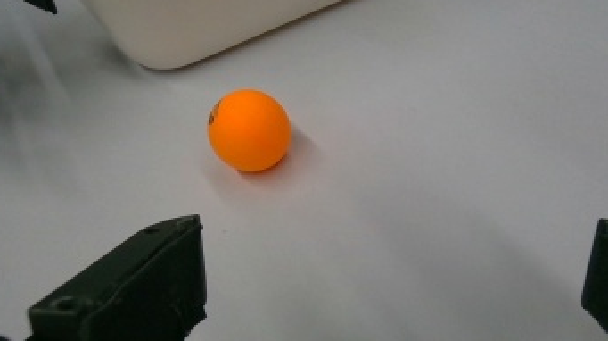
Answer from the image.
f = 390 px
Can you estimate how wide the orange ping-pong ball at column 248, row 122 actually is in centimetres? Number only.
3.7

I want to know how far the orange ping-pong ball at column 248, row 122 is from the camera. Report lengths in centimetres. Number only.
17.9

